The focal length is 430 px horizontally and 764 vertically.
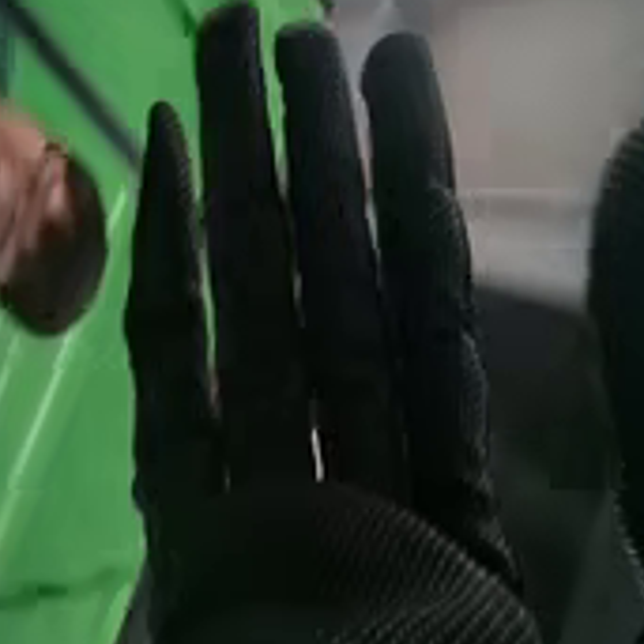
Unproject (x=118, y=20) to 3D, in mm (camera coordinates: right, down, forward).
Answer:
(-533, -445, 1089)

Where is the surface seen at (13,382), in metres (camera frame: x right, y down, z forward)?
(-0.722, 0.079, 0.974)

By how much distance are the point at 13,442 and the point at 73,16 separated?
59.2 centimetres

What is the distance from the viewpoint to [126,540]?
3.885 ft

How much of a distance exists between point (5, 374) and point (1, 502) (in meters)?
0.172

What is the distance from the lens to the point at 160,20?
116.5 centimetres

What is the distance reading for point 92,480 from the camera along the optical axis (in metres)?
1.110

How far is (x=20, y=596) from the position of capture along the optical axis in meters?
1.023

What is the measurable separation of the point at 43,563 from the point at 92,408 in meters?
0.237

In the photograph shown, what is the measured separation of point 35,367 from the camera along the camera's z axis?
3.295 feet

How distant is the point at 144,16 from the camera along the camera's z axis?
44.68 inches

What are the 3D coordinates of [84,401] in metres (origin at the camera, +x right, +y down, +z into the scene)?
(-0.614, 0.115, 1.086)

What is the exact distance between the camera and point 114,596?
46.29 inches

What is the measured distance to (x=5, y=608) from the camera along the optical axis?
100.5 centimetres

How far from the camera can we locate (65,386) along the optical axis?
1.054 meters
